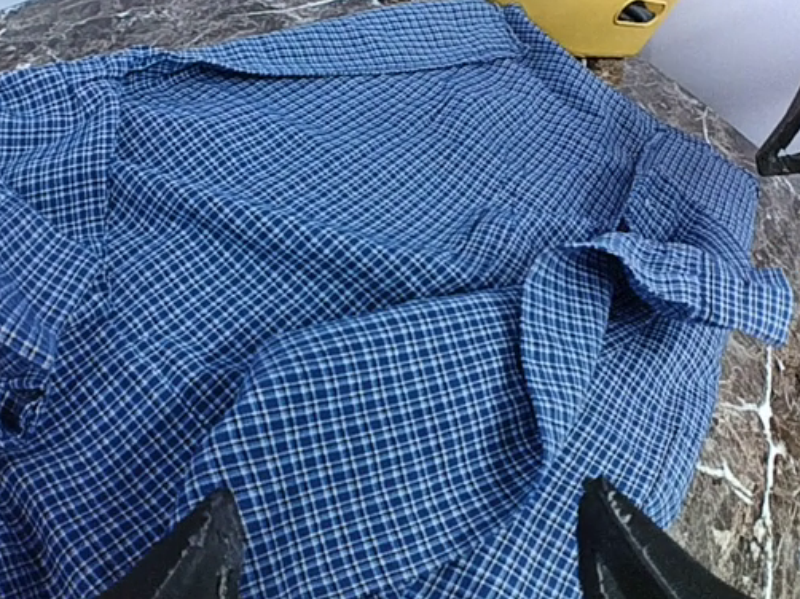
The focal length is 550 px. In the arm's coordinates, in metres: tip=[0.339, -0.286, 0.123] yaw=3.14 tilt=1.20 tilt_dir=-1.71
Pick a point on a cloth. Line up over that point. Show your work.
Cloth: at (375, 274)
Going straight down, the gripper lands at: (329, 567)
Error right in the image ≈ 0.014 m
Error up in the image ≈ 0.125 m
Image right, in the arm's axes = (cos(yaw), sin(yaw)) = (cos(3.14), sin(3.14)) = (-1.000, 0.002)
Image up, in the arm's axes = (-sin(yaw), cos(yaw)) = (-0.002, -1.000)
Move = error right · image right + error up · image up = 0.014 · (-1.000, 0.002) + 0.125 · (-0.002, -1.000) = (-0.014, -0.125) m
Target = tip + move = (0.339, -0.286) + (-0.014, -0.125) = (0.325, -0.411) m
Distance to move = √((-0.014)² + (-0.125)²) = 0.126 m
Lined up to begin with (within 0.02 m)? 0.126 ≥ 0.02, so no
